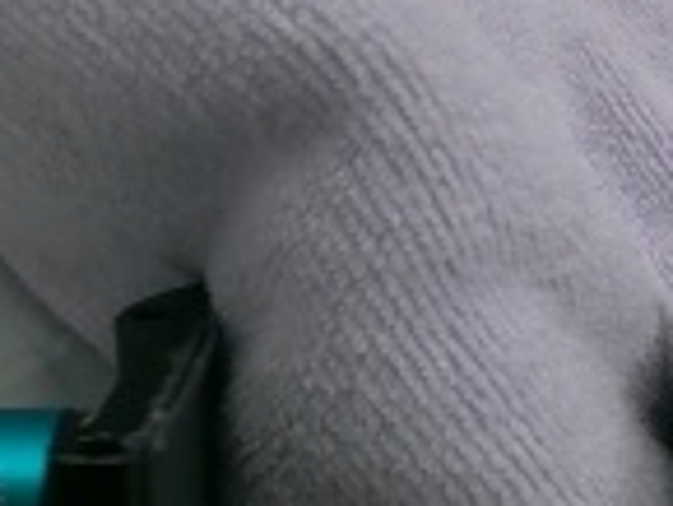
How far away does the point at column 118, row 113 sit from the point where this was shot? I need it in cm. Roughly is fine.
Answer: ~8 centimeters.
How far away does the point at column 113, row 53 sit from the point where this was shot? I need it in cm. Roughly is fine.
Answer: ~8 centimeters.
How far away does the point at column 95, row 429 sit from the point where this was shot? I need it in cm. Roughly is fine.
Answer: ~7 centimeters.
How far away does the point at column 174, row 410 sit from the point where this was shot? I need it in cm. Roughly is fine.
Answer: ~7 centimeters.
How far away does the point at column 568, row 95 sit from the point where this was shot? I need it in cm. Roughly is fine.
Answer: ~12 centimeters.
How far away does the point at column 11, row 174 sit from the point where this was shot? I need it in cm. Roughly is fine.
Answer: ~8 centimeters.
